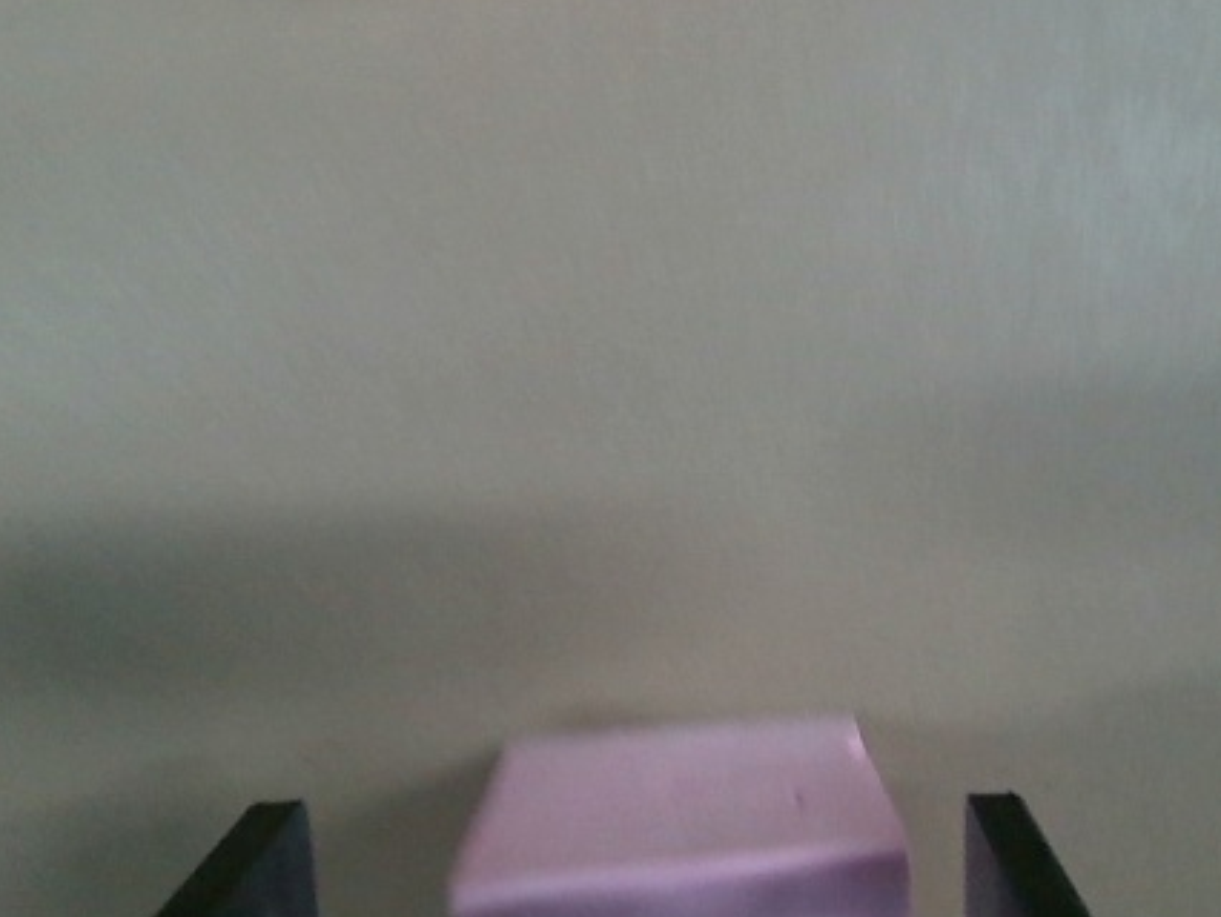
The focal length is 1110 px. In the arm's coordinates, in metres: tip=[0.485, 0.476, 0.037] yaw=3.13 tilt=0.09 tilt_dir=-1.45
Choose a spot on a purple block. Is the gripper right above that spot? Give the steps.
Purple block: pixel (683, 898)
Going straight down, the gripper lands at: (645, 812)
Error right in the image ≈ 0.006 m
Error up in the image ≈ -0.005 m
Image right, in the arm's axes = (cos(yaw), sin(yaw)) = (cos(3.13), sin(3.13)) = (-1.000, 0.012)
Image up, in the arm's axes = (-sin(yaw), cos(yaw)) = (-0.012, -1.000)
Move = error right × image right + error up × image up = 0.006 × (-1.000, 0.012) + (-0.005) × (-0.012, -1.000) = (-0.006, 0.005) m
Target = tip + move = (0.485, 0.476) + (-0.006, 0.005) = (0.479, 0.481) m
Length of the move = √((-0.006)² + 0.005²) = 0.008 m
Lined up (within 0.02 m)? 0.008 < 0.02, so yes
